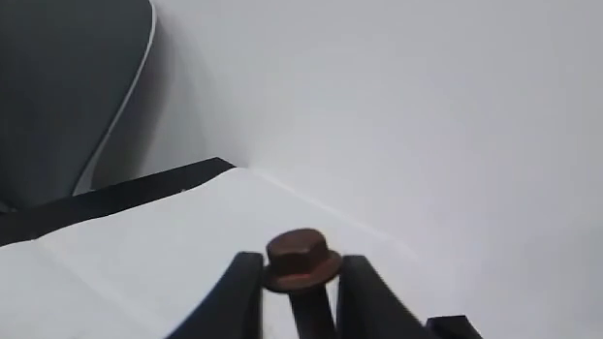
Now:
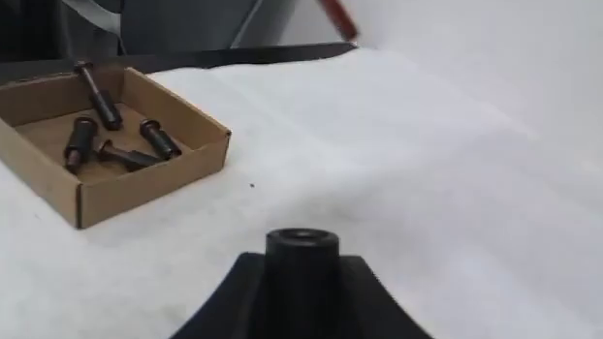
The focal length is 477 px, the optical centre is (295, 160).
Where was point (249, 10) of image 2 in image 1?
[103, 132]
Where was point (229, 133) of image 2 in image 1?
out of view
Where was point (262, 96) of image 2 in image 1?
[105, 266]
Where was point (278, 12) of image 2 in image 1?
[142, 123]
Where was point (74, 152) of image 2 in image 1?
out of view
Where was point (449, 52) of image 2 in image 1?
[320, 168]
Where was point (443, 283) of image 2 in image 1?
out of view
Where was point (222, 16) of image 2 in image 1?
[73, 139]
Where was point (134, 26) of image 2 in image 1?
out of view
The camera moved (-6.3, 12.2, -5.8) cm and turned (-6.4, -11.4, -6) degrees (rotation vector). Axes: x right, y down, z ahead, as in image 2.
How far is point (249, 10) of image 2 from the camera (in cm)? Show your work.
Match in image 1: (103, 132)
Lens distortion: small
Corrected for the turn = (103, 132) rotated by (6.4, 11.4, 6) degrees = (211, 67)
Parallax in y = 67 − 10 = 57 px
Pixels from centre = 67 − 160 = -93 px
Depth = (focal length × move down − pixels from centre × move ahead) / parallax = (477 × 12.2 − (-93) × (-5.8)) / 57 = (5819.4 − 539.4) / 57 = 5280 / 57 = 92.6 cm
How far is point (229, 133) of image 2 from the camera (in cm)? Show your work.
Match in image 1: out of view, so can't triangulate
Depth ≈ 44.0 cm
